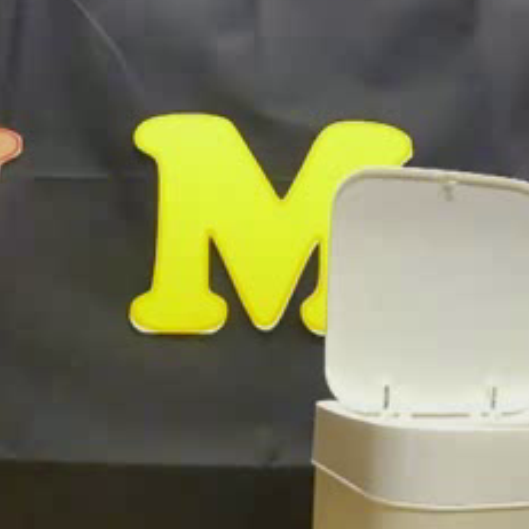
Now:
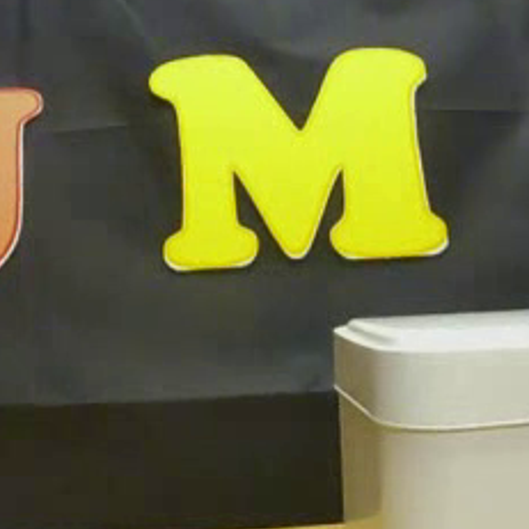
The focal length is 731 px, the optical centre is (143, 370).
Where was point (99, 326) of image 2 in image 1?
[54, 381]
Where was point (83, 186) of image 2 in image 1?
[52, 236]
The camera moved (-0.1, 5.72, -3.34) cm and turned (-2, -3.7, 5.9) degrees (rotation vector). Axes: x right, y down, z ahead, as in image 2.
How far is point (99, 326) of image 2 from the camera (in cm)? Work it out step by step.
In image 1: (54, 381)
Lens distortion: too large to triangulate
Depth by eye ~ 83.7 cm
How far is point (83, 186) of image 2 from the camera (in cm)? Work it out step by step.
In image 1: (52, 236)
Lens distortion: too large to triangulate
Depth by eye ~ 84.1 cm
